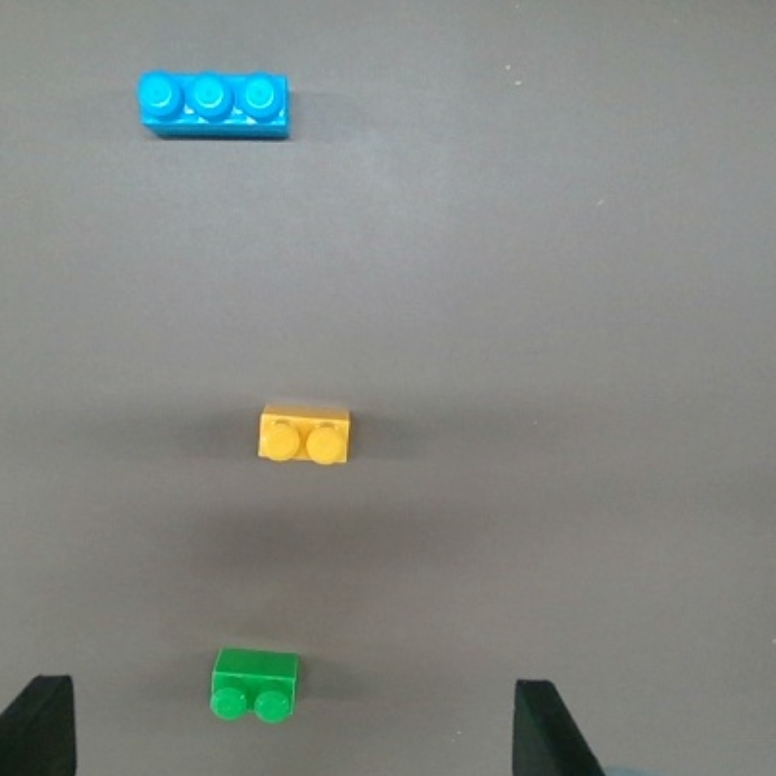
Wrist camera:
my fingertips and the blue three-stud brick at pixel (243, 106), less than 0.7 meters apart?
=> yes
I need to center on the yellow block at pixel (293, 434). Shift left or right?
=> Left!
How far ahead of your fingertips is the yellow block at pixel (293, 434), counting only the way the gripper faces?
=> The yellow block at pixel (293, 434): 0.358 meters.
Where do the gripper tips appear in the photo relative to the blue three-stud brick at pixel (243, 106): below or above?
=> In the photo, the gripper tips are below the blue three-stud brick at pixel (243, 106).
